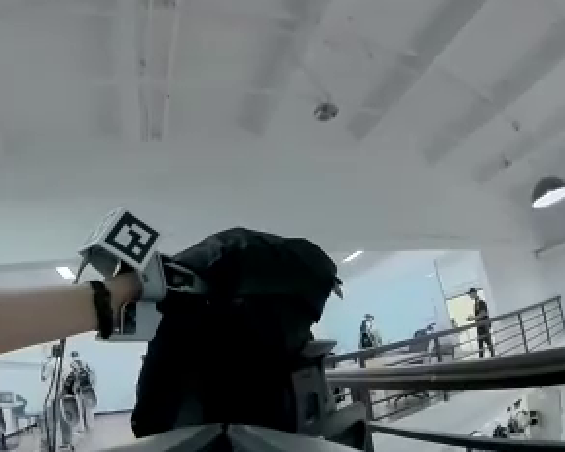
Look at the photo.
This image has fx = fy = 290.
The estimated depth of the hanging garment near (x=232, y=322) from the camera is 15.2 in.
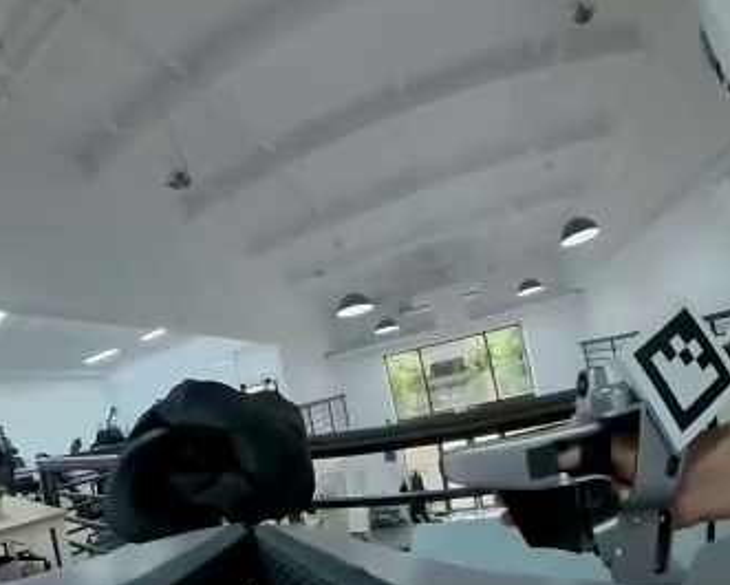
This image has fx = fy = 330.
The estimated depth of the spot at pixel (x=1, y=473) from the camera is 58.1 in.
